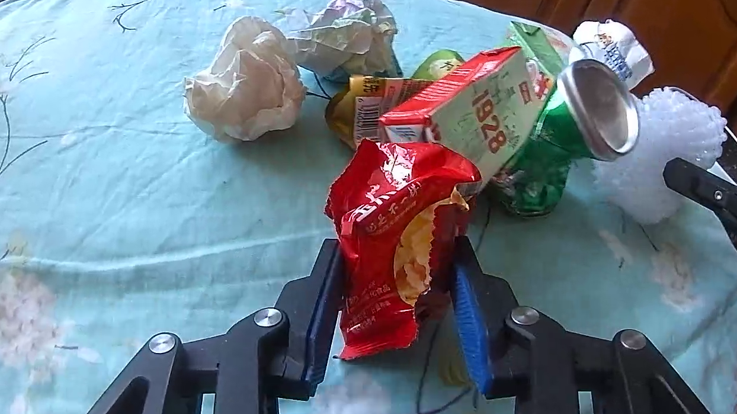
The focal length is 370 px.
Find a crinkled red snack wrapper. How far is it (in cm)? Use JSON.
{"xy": [396, 205], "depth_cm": 10.6}
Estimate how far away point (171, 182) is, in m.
0.155
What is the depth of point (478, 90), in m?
0.148
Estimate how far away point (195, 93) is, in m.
0.154
